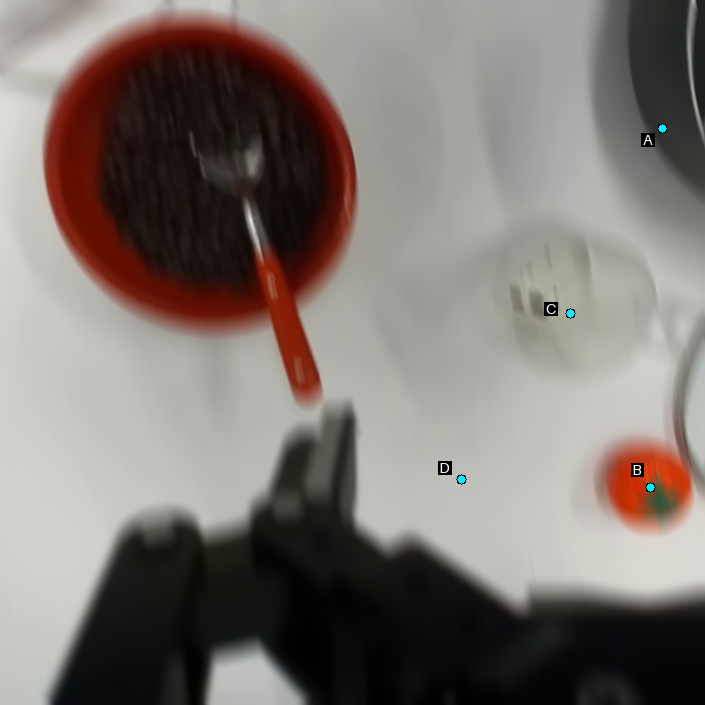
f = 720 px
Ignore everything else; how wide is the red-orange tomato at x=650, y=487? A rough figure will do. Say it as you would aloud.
six centimetres
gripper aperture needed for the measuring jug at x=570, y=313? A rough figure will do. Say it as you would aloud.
eight centimetres
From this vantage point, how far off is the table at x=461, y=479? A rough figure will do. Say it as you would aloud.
fifty-four centimetres
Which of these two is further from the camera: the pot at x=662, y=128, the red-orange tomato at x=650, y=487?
the red-orange tomato
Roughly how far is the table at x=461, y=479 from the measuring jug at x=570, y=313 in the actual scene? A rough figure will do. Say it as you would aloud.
seventeen centimetres
